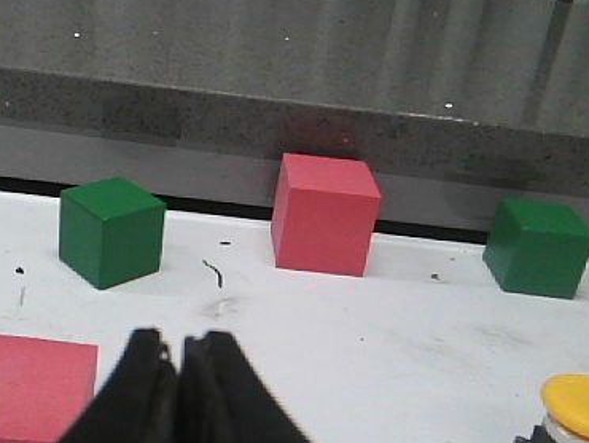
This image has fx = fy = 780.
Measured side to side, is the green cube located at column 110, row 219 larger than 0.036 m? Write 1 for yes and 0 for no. 1
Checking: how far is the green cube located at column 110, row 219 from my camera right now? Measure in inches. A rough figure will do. approx. 18 in
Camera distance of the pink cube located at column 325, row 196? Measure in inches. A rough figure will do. approx. 20 in
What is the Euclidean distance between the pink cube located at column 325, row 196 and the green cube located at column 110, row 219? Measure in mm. approx. 140 mm
